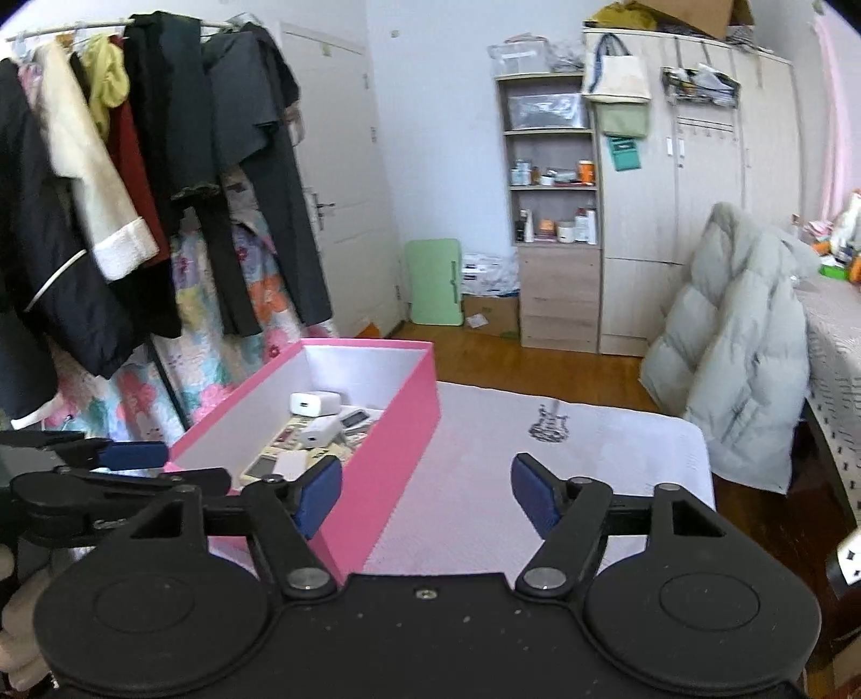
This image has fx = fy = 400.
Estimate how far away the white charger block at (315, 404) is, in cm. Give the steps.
Physical size: about 7.3 cm
Endpoints: (290, 404), (340, 404)
Size in pixels = 340 - 290 = 50 px
Distance from the camera = focal length * physical size / size in pixels = 400 * 7.3 / 50 = 58.4 cm
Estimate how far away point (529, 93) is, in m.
1.65
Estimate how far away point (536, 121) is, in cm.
170.4
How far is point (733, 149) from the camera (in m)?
1.29
